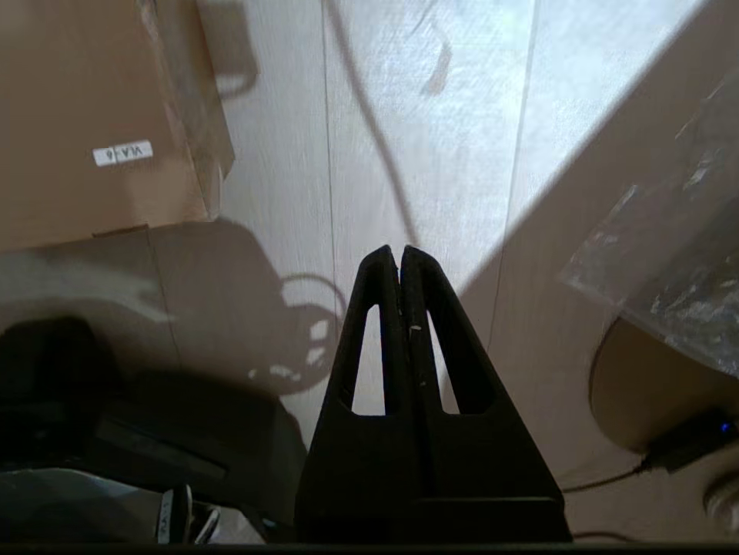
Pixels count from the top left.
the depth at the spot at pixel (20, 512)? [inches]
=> 16 inches
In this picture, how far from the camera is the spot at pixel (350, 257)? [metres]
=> 0.61 metres
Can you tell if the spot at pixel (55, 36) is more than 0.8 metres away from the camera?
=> nope
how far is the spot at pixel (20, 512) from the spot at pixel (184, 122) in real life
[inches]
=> 14 inches
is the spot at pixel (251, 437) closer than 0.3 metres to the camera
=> nope
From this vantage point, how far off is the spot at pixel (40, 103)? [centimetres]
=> 33 centimetres
